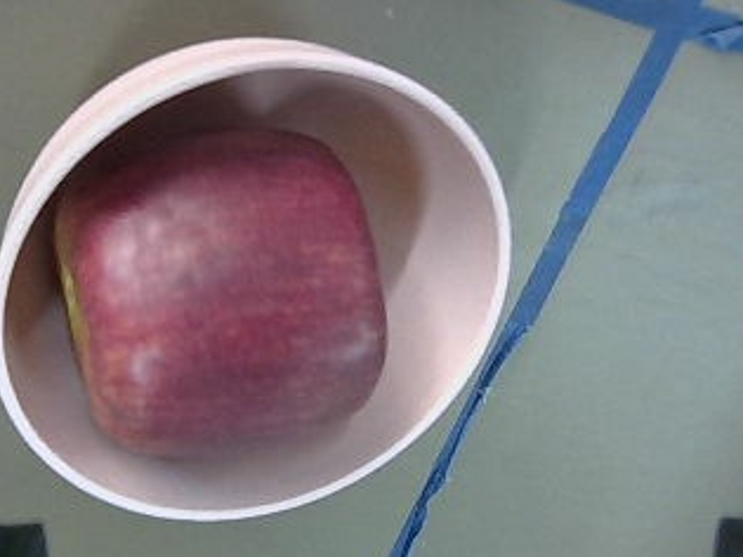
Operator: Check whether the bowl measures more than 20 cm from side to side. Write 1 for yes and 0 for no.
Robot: 0
